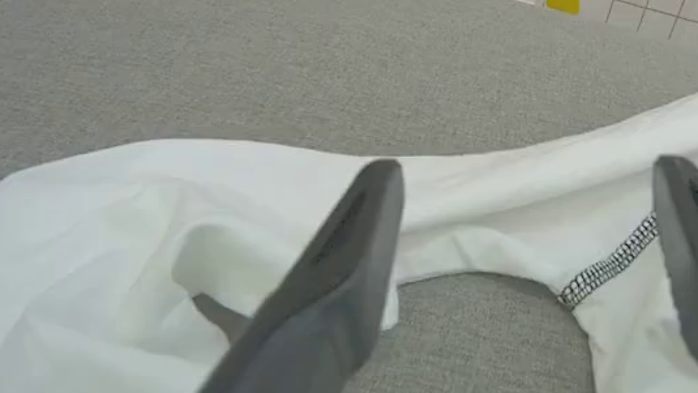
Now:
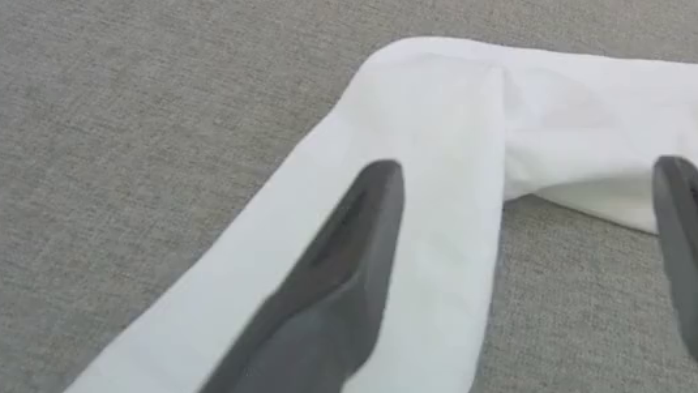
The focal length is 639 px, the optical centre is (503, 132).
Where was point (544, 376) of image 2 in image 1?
out of view
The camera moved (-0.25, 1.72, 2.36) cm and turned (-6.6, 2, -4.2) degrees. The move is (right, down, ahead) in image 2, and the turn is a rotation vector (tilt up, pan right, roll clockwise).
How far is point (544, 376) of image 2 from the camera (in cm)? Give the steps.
Same point in image 1: out of view, so can't triangulate
Depth ≈ 16.3 cm
